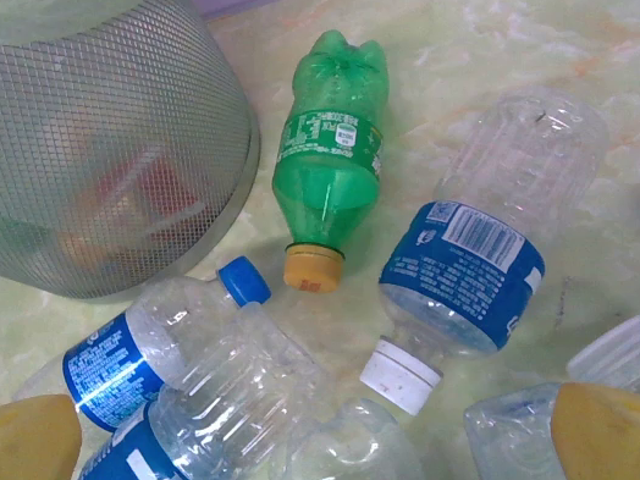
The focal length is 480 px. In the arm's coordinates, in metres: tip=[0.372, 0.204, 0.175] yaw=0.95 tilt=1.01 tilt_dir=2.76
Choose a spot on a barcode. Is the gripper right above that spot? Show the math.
Barcode: at (485, 236)
Going straight down, the gripper lands at: (423, 461)
Offset right in the image: about 0.043 m
Offset up in the image: about 0.081 m
Image right, in the arm's axes = (cos(yaw), sin(yaw)) = (cos(0.95), sin(0.95)) = (0.582, 0.813)
Image up, in the arm's axes = (-sin(yaw), cos(yaw)) = (-0.813, 0.582)
Move = offset right * image right + offset up * image up = 0.043 * (0.582, 0.813) + 0.081 * (-0.813, 0.582) = (-0.041, 0.082) m
New position = tip + move = (0.372, 0.204) + (-0.041, 0.082) = (0.331, 0.286) m
Distance to move = sqrt((-0.041)^2 + 0.082^2) = 0.092 m
Lined up (within 0.02 m)? 0.092 >= 0.02, so no
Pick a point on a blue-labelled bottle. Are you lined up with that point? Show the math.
Blue-labelled bottle: at (461, 279)
Going straight down, the gripper lands at: (423, 461)
Offset right in the image: about 0.029 m
Offset up in the image: about 0.064 m
Image right, in the arm's axes = (cos(yaw), sin(yaw)) = (cos(0.95), sin(0.95)) = (0.582, 0.813)
Image up, in the arm's axes = (-sin(yaw), cos(yaw)) = (-0.813, 0.582)
Move = offset right * image right + offset up * image up = 0.029 * (0.582, 0.813) + 0.064 * (-0.813, 0.582) = (-0.035, 0.061) m
New position = tip + move = (0.372, 0.204) + (-0.035, 0.061) = (0.337, 0.265) m
Distance to move = sqrt((-0.035)^2 + 0.061^2) = 0.070 m
Lined up (within 0.02 m)? 0.070 >= 0.02, so no
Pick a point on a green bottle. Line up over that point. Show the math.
Green bottle: at (324, 183)
Going straight down, the gripper lands at: (423, 461)
Offset right in the image: about -0.029 m
Offset up in the image: about 0.134 m
Image right, in the arm's axes = (cos(yaw), sin(yaw)) = (cos(0.95), sin(0.95)) = (0.582, 0.813)
Image up, in the arm's axes = (-sin(yaw), cos(yaw)) = (-0.813, 0.582)
Move = offset right * image right + offset up * image up = -0.029 * (0.582, 0.813) + 0.134 * (-0.813, 0.582) = (-0.126, 0.054) m
New position = tip + move = (0.372, 0.204) + (-0.126, 0.054) = (0.246, 0.258) m
Distance to move = sqrt((-0.126)^2 + 0.054^2) = 0.137 m
Lined up before the move (within 0.02 m)? 0.137 >= 0.02, so no
